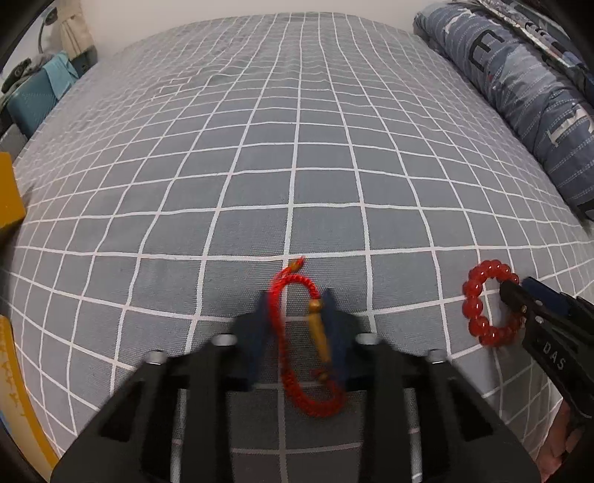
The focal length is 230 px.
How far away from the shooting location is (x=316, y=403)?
0.091 metres

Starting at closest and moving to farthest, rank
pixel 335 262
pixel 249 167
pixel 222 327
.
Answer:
pixel 222 327
pixel 335 262
pixel 249 167

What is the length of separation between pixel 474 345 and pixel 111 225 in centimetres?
27.8

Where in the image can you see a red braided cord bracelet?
[311, 408]

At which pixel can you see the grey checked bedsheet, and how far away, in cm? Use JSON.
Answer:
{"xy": [297, 167], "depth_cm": 17.2}

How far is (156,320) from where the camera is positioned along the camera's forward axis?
0.351 ft

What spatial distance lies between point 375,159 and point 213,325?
179 mm

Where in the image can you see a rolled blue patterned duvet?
(520,93)

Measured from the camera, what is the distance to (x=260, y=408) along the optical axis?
0.089 m

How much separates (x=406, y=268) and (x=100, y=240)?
0.224m

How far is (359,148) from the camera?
0.190 meters

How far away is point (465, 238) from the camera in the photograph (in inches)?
5.60

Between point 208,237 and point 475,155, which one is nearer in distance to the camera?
point 208,237

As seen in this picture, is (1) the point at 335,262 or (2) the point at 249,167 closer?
(1) the point at 335,262

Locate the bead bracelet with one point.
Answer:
[473, 297]

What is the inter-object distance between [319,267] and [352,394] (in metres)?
0.072

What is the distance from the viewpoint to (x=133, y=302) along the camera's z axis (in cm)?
11.1

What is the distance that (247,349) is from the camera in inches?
2.88

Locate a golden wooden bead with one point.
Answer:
(321,334)

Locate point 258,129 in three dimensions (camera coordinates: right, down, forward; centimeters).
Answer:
(-3.6, -11.3, 20.2)

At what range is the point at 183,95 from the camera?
0.261 meters

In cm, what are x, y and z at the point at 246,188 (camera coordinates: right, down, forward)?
(-3.5, -4.0, 15.9)
